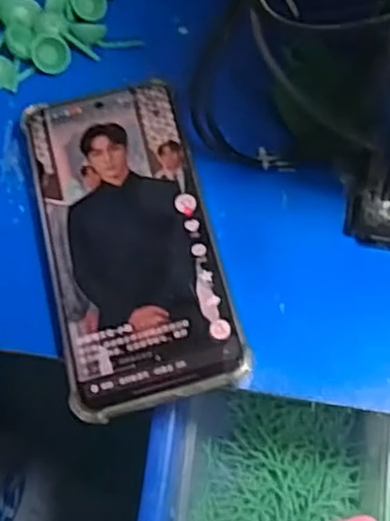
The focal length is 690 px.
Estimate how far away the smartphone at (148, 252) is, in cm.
32.3
